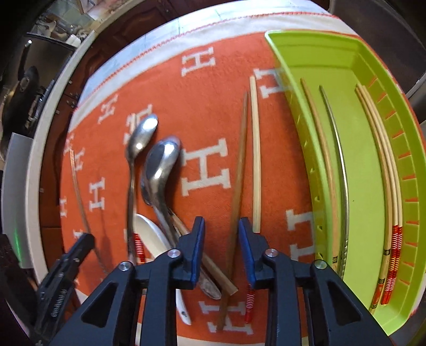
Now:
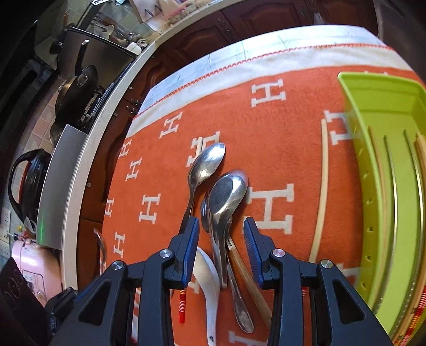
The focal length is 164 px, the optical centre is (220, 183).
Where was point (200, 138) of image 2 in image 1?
[133, 114]
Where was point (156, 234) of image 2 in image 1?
[108, 218]
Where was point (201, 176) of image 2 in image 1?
[137, 149]
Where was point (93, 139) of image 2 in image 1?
[38, 142]
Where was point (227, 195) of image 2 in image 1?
[162, 161]
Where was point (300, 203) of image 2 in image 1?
[234, 155]
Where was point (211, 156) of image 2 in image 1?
[145, 128]
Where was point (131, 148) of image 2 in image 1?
[74, 141]
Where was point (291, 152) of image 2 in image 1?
[220, 111]
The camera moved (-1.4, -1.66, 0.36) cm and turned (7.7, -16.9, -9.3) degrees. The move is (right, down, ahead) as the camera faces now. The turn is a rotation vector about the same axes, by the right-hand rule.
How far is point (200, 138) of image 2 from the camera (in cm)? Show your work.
Same point in image 1: (133, 114)
Lens distortion: too large to triangulate
Depth ≈ 21.3 cm
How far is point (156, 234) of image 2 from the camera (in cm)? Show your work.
Same point in image 1: (108, 218)
Lens distortion: too large to triangulate
Depth ≈ 20.4 cm
